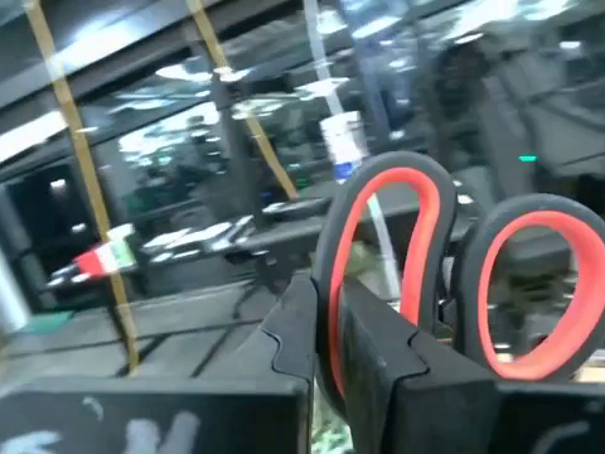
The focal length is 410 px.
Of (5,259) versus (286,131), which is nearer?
(286,131)

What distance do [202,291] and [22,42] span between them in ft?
8.580

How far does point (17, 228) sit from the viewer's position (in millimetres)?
3823

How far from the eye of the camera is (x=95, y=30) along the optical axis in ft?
10.046

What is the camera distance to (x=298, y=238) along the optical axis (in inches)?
37.77

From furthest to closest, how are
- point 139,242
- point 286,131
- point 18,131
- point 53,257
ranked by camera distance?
point 53,257 > point 18,131 > point 286,131 > point 139,242

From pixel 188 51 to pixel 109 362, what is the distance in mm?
2380

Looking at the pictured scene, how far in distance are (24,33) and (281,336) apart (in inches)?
167.56

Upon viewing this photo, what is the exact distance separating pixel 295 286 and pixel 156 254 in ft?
7.421

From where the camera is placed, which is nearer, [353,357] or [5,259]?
[353,357]

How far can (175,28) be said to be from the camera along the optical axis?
2.997 metres

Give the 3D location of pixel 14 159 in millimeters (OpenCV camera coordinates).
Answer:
(-2678, -627, 3620)

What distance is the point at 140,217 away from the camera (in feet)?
11.606

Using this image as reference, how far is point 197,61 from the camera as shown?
10.006ft

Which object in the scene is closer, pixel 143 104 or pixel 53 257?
pixel 143 104

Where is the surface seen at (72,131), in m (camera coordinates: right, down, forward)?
(-2.012, -0.831, 3.443)

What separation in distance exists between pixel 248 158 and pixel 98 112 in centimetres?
292.8

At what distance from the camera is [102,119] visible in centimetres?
339.6

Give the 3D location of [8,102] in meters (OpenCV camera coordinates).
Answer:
(-2.585, -1.091, 3.418)

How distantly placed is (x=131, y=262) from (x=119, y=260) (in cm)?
7.2

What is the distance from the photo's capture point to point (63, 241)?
3.760 meters

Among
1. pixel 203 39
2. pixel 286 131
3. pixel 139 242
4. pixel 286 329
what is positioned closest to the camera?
pixel 286 329

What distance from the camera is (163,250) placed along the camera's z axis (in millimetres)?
2250
